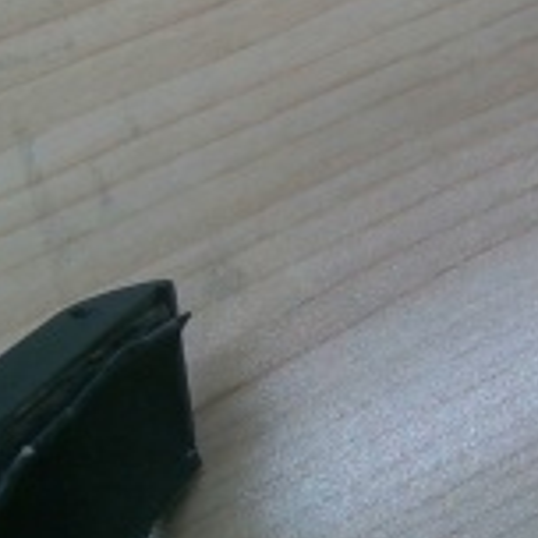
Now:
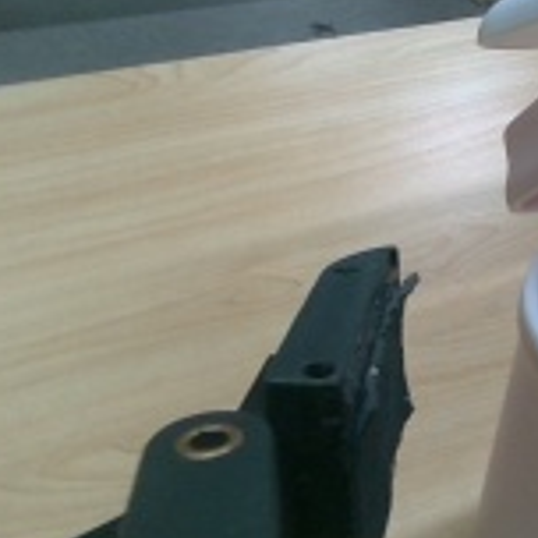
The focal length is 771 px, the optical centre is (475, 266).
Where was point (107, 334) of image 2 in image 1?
out of view
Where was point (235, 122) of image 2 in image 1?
out of view
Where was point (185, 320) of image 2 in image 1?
out of view
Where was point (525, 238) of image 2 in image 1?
out of view
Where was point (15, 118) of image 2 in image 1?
out of view
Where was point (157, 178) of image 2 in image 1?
out of view
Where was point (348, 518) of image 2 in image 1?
on the gripper
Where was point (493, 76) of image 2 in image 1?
out of view
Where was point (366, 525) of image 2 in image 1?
on the gripper
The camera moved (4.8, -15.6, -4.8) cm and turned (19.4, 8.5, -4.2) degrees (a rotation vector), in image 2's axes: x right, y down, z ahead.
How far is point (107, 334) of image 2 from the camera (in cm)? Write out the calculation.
Match in image 1: out of view, so can't triangulate
Depth by eye: about 29.9 cm
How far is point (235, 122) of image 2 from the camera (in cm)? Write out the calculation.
Match in image 1: out of view, so can't triangulate
Depth by eye: about 40.4 cm
